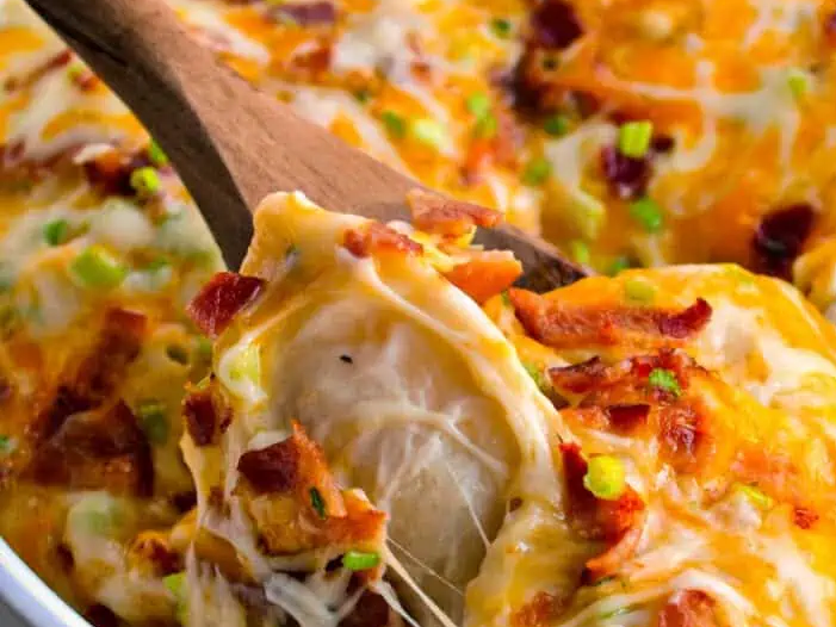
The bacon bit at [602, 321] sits 32.5 cm from the camera.
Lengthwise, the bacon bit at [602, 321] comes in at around 2.7 cm.
